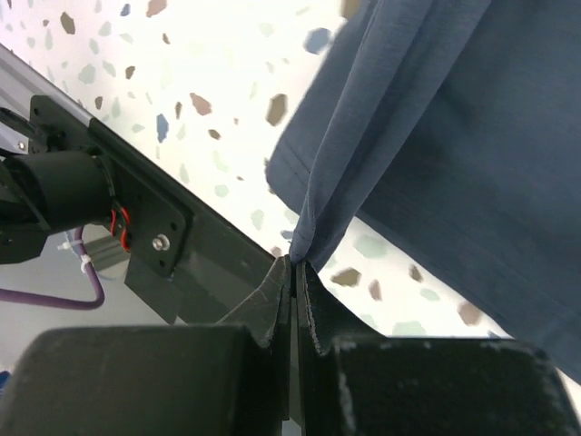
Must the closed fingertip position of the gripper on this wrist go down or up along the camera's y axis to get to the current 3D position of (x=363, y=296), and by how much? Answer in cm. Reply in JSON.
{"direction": "down", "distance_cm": 2.8}

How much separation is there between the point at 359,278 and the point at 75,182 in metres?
0.220

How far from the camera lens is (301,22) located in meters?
0.197

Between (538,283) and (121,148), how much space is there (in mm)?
305

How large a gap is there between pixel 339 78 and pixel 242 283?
160 mm

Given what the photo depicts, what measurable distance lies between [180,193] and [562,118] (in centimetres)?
24.1

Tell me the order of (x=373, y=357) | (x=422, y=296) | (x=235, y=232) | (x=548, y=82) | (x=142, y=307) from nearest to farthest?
(x=373, y=357)
(x=548, y=82)
(x=422, y=296)
(x=235, y=232)
(x=142, y=307)

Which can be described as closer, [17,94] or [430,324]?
[430,324]

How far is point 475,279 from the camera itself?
18.8 centimetres

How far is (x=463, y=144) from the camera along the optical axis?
0.571ft

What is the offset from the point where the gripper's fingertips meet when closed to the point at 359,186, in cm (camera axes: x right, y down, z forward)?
(2.8, -3.4, 0.6)

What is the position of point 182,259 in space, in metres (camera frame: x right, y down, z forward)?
(-0.095, 0.029, 0.292)

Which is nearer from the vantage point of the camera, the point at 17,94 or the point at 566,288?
the point at 566,288

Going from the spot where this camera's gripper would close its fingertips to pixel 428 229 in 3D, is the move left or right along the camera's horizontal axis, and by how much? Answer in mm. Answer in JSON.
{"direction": "right", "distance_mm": 72}

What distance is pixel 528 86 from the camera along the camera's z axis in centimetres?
15.5

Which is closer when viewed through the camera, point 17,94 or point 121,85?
point 121,85

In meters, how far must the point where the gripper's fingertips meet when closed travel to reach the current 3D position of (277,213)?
0.095

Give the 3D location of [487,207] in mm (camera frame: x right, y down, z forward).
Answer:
(94, -8, 177)

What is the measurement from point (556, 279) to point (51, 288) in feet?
1.586

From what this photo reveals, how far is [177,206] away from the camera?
0.895 ft

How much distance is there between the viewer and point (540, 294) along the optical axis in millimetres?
176

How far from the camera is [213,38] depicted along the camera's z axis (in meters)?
0.225

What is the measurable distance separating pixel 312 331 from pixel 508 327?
159 millimetres

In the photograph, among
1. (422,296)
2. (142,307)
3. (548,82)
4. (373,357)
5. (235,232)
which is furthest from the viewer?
(142,307)

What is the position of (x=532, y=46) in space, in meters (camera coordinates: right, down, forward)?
(0.100, -0.076, 0.151)

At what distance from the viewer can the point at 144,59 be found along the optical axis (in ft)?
0.844

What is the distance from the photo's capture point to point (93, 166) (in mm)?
280
